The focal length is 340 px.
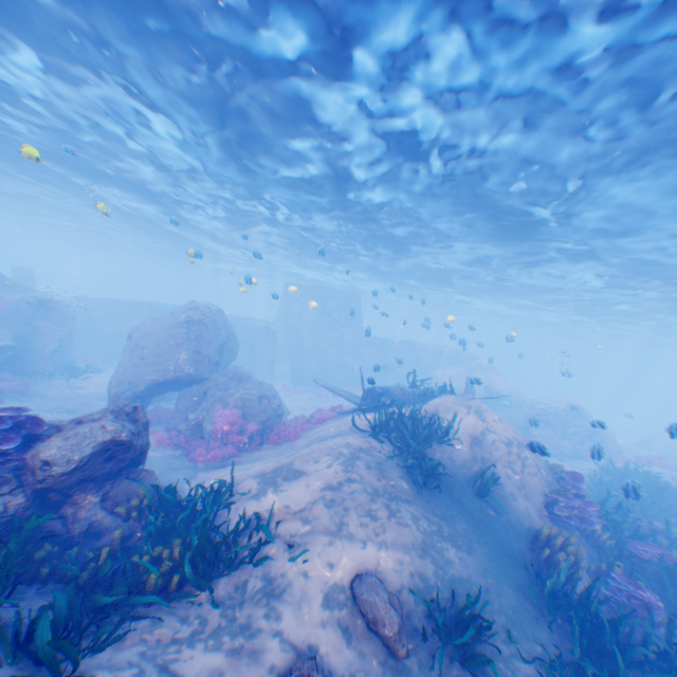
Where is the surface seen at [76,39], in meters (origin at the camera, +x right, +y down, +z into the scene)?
(-7.99, -9.12, 10.33)

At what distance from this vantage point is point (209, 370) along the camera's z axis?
640 inches

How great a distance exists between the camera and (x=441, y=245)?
907 inches

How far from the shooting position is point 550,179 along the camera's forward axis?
1316 cm

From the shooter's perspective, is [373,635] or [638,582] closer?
[373,635]

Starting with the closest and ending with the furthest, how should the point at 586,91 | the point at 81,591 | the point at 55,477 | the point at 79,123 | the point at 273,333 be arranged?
the point at 81,591 < the point at 55,477 < the point at 586,91 < the point at 79,123 < the point at 273,333

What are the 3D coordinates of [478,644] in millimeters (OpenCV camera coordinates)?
(2421, 5290, 5848)

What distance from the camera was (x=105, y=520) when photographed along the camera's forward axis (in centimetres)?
675

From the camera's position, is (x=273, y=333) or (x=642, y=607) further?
(x=273, y=333)

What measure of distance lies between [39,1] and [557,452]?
31767mm

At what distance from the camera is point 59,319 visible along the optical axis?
21.2 metres

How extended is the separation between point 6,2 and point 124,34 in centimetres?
310

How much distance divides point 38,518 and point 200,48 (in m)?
12.1

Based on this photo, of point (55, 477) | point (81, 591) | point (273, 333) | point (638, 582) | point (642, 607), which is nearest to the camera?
point (81, 591)

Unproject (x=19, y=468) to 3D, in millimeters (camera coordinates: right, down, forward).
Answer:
(-5672, 2304, 6020)

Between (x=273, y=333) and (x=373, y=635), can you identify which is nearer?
(x=373, y=635)

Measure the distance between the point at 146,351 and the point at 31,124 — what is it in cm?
1232

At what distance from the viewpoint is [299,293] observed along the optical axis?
38.4m

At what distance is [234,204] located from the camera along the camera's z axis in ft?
72.9

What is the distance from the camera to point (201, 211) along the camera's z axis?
24781 millimetres

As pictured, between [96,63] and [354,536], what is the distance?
637 inches

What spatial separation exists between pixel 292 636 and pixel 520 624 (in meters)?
4.38

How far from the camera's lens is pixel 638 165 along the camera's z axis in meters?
11.5
